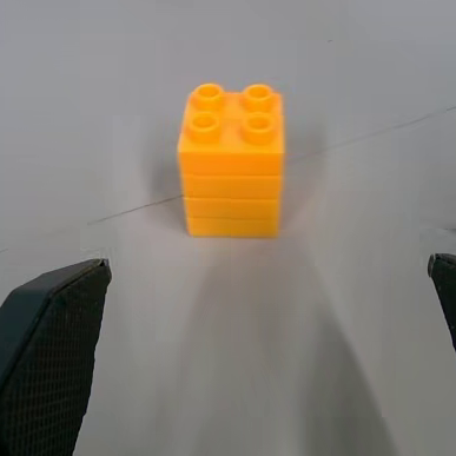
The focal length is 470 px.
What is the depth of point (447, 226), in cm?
17.3
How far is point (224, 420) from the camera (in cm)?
12.8
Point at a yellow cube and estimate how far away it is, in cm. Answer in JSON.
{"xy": [233, 160], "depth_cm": 14.1}
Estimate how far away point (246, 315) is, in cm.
15.1
